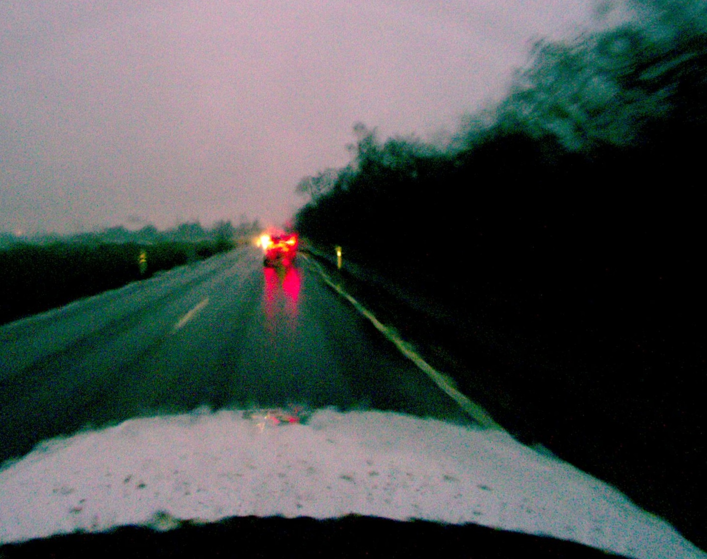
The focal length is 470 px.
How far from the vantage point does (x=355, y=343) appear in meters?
6.65

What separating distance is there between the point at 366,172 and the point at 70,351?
88.3 feet

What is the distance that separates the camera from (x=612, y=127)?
1206 cm

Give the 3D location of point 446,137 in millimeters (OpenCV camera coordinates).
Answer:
(4034, -6156, 20993)

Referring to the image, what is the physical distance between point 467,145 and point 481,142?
3.83ft

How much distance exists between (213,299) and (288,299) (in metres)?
12.9

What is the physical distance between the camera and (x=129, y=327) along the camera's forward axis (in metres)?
7.64

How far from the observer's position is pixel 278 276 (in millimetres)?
23537

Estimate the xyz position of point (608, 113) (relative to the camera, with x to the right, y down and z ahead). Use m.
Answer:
(5.51, -3.62, 11.02)

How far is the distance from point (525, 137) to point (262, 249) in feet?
44.9

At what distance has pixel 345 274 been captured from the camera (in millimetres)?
17361

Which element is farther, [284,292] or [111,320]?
[284,292]

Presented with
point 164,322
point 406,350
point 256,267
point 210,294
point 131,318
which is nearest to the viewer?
point 406,350

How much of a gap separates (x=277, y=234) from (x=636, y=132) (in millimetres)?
16047

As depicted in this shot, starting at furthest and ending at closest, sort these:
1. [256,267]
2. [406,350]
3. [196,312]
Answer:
[256,267]
[196,312]
[406,350]

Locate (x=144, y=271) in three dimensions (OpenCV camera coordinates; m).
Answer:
(-9.24, -0.27, 19.55)

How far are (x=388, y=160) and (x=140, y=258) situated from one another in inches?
677

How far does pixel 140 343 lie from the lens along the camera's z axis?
21.0 feet

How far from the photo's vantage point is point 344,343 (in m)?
6.67

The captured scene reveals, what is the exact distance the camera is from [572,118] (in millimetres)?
12977

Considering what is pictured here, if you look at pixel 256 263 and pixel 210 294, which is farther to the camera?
pixel 256 263

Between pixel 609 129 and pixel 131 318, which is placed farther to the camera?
pixel 609 129

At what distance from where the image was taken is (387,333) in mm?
7481
